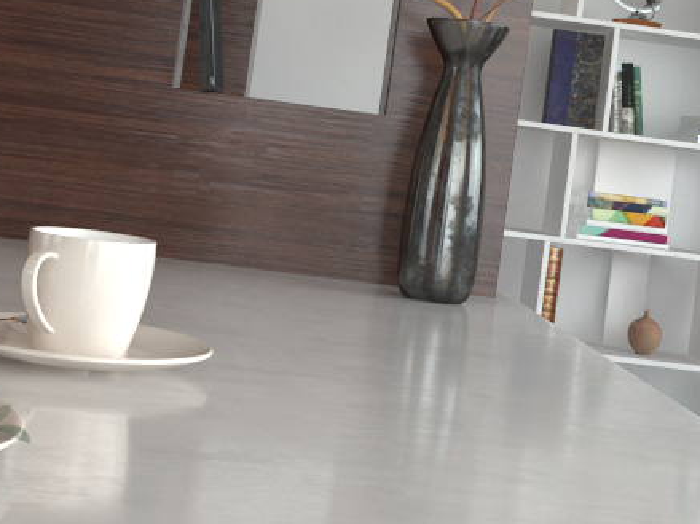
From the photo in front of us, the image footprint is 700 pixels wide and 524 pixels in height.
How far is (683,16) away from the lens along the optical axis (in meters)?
4.82

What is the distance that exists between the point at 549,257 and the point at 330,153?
287 centimetres

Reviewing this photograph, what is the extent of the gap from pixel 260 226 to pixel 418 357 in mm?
666

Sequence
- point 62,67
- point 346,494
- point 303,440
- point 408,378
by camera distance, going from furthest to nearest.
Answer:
point 62,67
point 408,378
point 303,440
point 346,494

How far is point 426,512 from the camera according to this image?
26.9 inches

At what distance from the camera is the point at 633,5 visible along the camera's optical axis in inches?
181

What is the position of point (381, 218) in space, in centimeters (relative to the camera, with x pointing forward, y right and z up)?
(184, 4, 6)

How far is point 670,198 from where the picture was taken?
15.9ft

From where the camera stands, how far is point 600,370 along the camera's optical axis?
4.18 feet

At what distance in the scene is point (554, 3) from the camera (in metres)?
4.79

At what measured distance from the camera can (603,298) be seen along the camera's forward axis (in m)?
4.89

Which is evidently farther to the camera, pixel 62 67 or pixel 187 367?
pixel 62 67

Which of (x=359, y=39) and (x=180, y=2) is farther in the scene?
(x=359, y=39)

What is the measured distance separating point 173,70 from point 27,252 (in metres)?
0.89

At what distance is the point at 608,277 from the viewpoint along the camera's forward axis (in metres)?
4.88

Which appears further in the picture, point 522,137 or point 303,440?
point 522,137

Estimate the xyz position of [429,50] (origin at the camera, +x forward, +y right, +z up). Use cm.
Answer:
(183, 10, 28)

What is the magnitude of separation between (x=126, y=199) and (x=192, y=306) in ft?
1.64

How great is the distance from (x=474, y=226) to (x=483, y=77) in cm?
426

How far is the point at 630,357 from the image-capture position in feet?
15.1

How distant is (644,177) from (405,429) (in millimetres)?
4083

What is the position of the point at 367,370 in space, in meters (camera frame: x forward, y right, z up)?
(1.10, 0.01, -0.08)

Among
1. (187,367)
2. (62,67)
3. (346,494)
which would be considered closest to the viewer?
(346,494)
